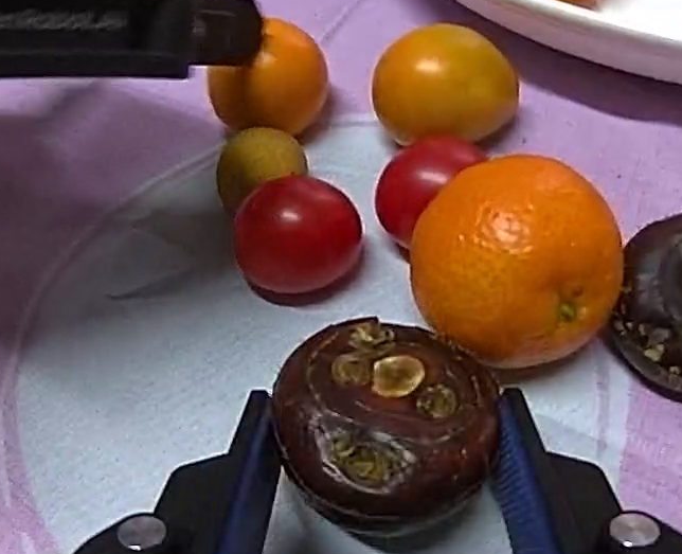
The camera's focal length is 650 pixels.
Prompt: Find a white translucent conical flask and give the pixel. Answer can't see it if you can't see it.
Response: can't see it

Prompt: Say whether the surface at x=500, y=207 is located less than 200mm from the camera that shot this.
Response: Yes

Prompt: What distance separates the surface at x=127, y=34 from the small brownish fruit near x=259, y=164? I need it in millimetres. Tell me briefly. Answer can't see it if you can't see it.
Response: Close to 65mm.

